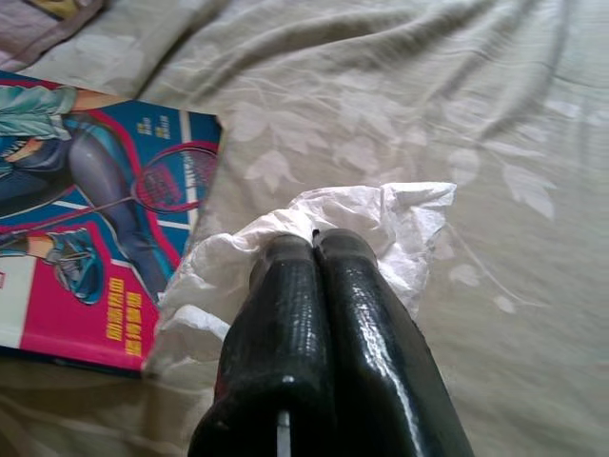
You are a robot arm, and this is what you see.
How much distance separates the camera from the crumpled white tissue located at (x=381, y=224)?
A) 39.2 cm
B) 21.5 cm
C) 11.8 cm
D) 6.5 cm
C)
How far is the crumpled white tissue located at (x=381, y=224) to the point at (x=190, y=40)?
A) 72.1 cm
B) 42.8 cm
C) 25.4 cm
C)
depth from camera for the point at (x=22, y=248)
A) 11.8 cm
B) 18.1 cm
B)
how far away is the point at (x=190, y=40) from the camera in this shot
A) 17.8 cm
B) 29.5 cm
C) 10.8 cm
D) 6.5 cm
B)
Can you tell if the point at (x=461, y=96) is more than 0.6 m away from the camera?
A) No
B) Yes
A)
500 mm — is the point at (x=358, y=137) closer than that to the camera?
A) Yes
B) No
A)
